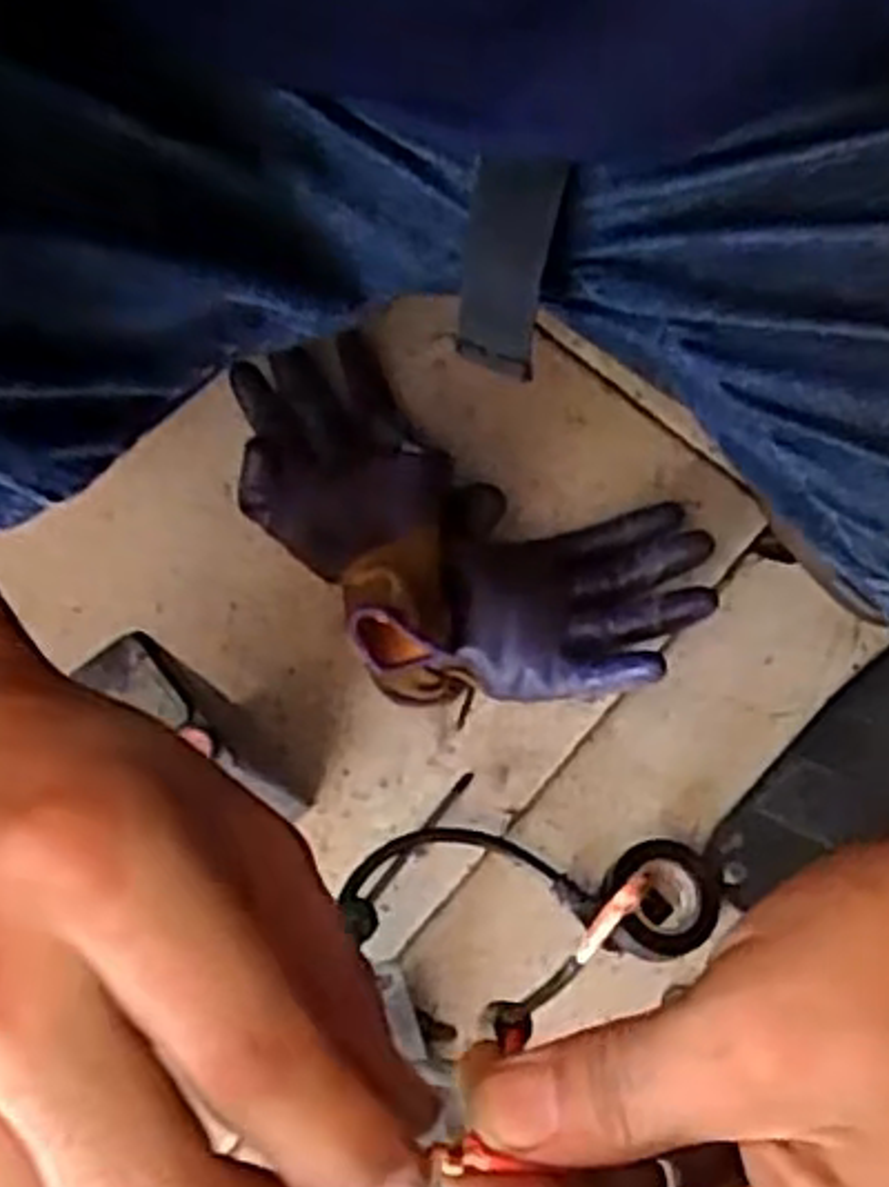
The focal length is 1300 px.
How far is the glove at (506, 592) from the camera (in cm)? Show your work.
Edge pixels: (347, 633), (712, 589)
Physical span ≈ 19.1 cm
Apparent span = sqrt((712 - 347)^2 + (633 - 589)^2) = 368 px
Depth = focal length * physical span / apparent span = 1300 * 19.1 / 368 = 67.5 cm
